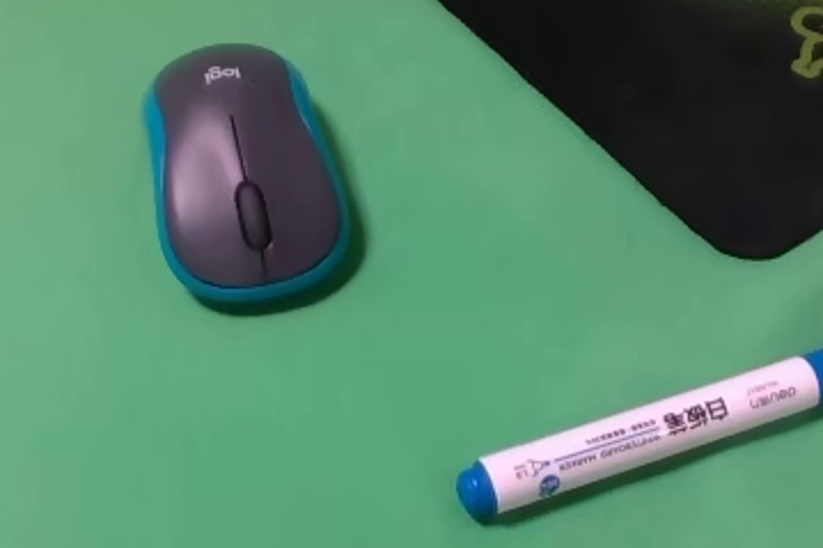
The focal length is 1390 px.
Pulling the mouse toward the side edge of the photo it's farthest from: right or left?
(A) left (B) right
B
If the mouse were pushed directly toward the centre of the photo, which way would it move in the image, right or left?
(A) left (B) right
B
